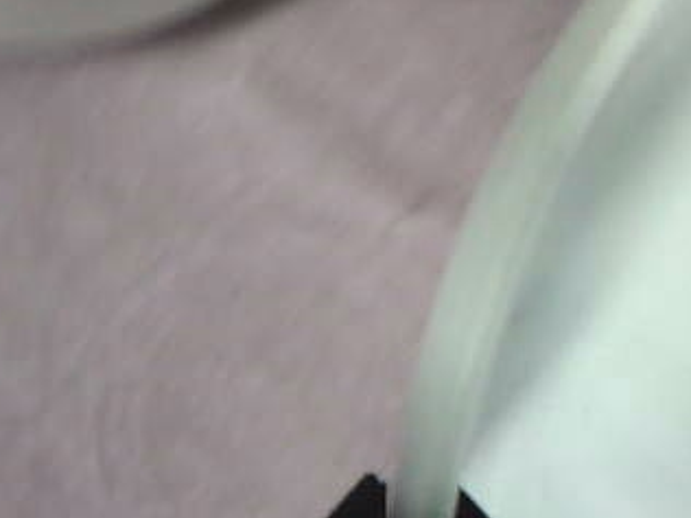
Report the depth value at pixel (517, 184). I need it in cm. 9.6
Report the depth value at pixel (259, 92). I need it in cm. 35.2
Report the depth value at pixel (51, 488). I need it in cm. 33.8
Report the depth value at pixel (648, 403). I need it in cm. 14.5
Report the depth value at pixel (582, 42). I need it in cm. 10.1
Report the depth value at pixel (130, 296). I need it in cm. 34.1
